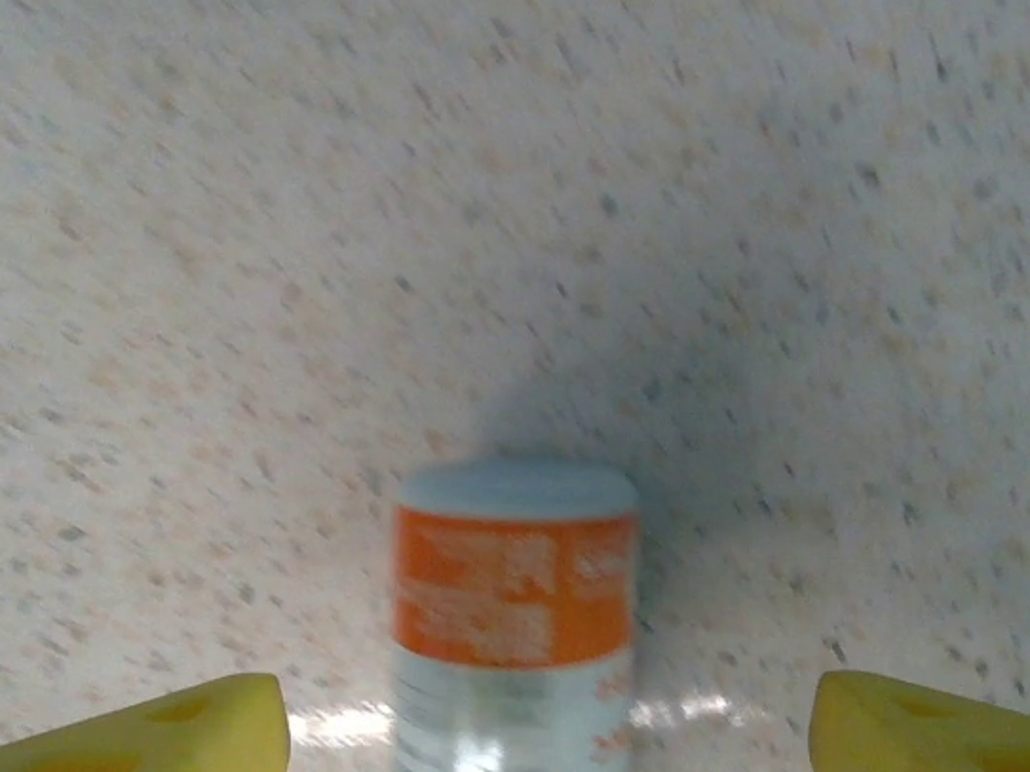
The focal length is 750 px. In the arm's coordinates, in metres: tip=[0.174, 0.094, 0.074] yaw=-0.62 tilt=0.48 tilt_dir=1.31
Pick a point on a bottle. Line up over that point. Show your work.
Bottle: at (515, 675)
Spot straight below the gripper: (576, 652)
Offset right in the image ~ -0.010 m
Offset up in the image ~ -0.003 m
Image right, in the arm's axes = (cos(yaw), sin(yaw)) = (cos(-0.62), sin(-0.62)) = (0.814, -0.581)
Image up, in the arm's axes = (-sin(yaw), cos(yaw)) = (0.581, 0.814)
Move = offset right * image right + offset up * image up = -0.010 * (0.814, -0.581) + (-0.003) * (0.581, 0.814) = (-0.010, 0.003) m
Goal = tip + move = (0.174, 0.094) + (-0.010, 0.003) = (0.164, 0.097) m
Distance to move = sqrt((-0.010)**2 + 0.003**2) = 0.010 m
Lined up before the move (within 0.02 m)? 0.010 < 0.02, so yes
